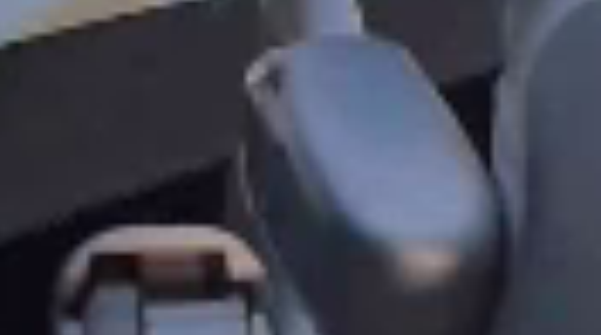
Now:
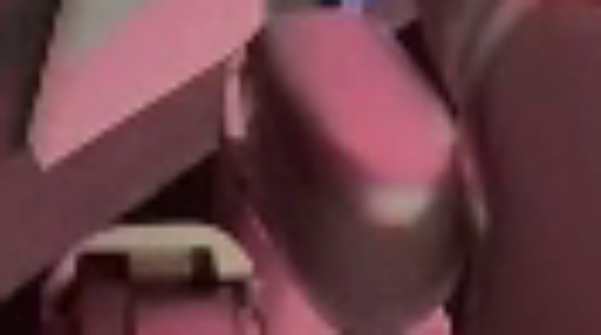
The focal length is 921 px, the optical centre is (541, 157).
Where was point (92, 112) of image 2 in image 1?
out of view
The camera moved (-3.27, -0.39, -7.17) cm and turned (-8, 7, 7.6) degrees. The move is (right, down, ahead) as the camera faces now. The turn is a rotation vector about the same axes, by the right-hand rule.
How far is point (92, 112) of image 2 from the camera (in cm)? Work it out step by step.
In image 1: out of view, so can't triangulate
Depth by eye ≈ 16.9 cm
